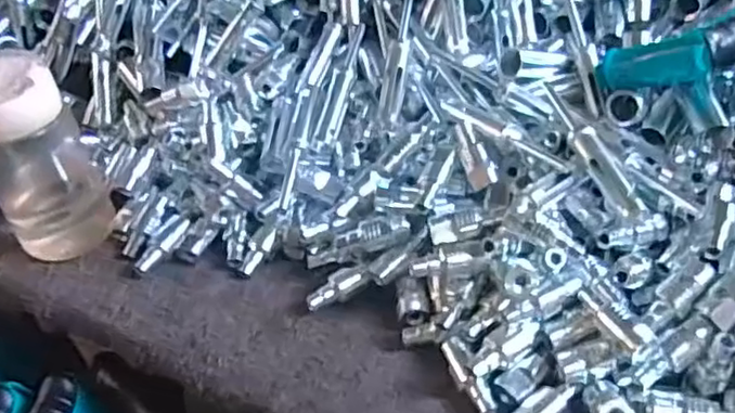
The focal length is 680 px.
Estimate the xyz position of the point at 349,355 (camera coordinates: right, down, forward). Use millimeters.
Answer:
(-11, 98, 454)

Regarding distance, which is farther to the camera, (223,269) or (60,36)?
(60,36)

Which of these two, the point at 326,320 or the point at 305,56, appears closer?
the point at 326,320

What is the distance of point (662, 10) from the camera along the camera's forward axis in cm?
56.9

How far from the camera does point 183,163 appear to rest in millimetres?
568

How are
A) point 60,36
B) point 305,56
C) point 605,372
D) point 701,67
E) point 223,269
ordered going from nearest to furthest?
point 605,372, point 701,67, point 223,269, point 305,56, point 60,36

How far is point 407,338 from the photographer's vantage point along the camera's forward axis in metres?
0.440

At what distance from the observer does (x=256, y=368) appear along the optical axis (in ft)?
1.489

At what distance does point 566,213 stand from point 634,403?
125 mm

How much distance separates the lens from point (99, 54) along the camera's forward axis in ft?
2.046

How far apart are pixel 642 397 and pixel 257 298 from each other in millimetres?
268

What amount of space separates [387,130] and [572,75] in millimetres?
153

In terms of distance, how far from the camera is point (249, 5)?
0.573 m

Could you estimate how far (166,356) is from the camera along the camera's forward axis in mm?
476

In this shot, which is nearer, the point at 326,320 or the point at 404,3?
the point at 326,320

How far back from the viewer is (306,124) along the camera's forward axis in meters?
0.527

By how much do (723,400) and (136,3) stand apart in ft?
1.871

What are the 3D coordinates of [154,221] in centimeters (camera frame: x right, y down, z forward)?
(-16.5, 1.1, 53.9)

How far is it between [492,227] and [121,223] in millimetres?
307

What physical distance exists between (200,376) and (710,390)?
319 mm

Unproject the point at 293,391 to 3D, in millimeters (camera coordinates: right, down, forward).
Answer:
(-47, 117, 438)

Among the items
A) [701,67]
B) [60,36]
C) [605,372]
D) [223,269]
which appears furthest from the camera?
[60,36]

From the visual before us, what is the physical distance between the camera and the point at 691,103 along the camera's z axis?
456mm
